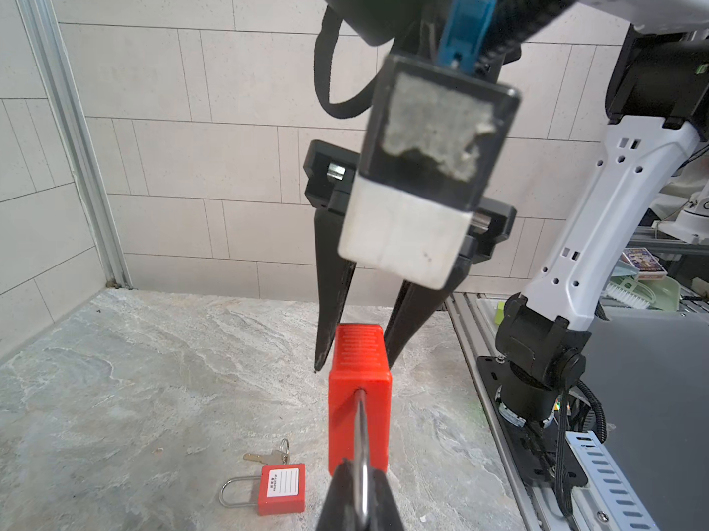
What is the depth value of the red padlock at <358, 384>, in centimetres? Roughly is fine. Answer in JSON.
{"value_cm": 11}
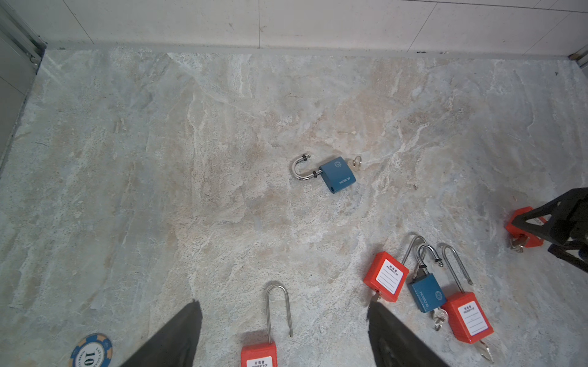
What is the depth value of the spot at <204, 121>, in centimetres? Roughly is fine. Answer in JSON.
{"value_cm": 33}
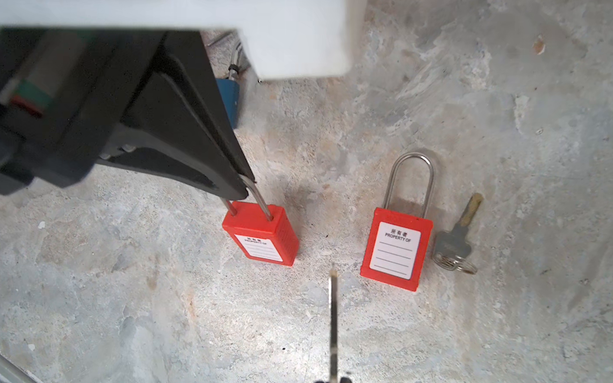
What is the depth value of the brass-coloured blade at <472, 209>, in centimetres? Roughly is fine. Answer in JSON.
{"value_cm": 19}
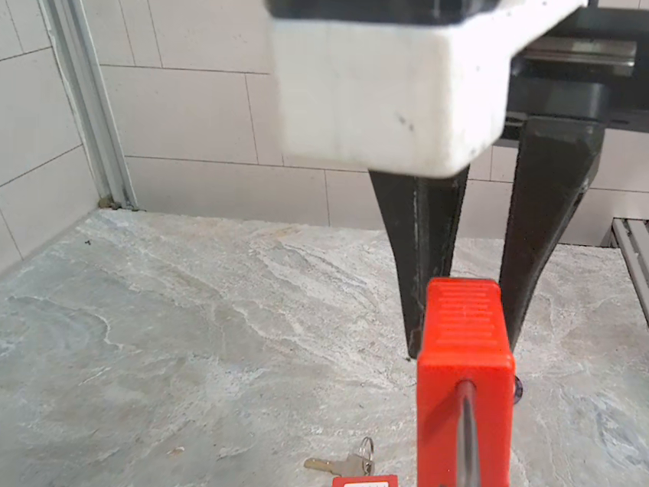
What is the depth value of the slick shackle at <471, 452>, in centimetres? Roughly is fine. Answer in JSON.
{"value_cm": 9}
